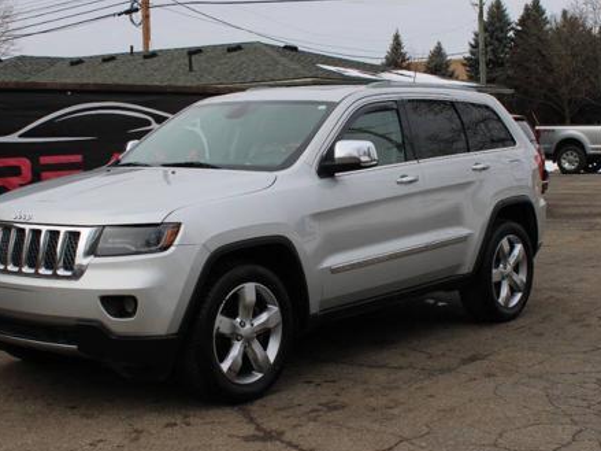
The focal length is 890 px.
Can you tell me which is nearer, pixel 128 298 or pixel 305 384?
pixel 128 298

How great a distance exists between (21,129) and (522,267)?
4681 mm

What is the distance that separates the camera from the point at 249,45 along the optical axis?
95.9ft

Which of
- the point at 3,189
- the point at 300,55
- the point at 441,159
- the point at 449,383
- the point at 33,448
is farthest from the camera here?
the point at 300,55

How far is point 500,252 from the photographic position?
23.2 feet

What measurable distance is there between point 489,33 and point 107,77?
5191 cm

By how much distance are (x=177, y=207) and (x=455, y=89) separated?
10.3ft

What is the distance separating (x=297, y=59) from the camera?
28.6m

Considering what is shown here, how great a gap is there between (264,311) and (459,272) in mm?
2045

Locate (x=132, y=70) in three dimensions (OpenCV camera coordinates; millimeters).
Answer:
(-5769, -5301, 30139)

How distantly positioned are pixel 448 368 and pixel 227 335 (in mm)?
1653

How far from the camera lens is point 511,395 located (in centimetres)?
519

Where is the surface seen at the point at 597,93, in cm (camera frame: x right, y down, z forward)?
(1926, -853, 5789)

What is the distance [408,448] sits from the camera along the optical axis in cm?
436

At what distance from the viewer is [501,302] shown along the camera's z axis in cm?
707

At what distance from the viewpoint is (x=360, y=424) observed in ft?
15.5

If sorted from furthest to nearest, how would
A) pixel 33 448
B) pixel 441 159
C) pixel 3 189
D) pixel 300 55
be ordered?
pixel 300 55 > pixel 3 189 > pixel 441 159 > pixel 33 448

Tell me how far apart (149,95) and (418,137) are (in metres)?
4.16

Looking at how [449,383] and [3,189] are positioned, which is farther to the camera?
[3,189]

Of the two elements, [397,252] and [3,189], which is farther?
[3,189]

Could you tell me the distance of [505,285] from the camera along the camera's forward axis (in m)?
7.12

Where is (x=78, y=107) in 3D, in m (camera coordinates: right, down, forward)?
(-2.23, -1.18, 8.82)

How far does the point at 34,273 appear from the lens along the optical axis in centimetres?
476
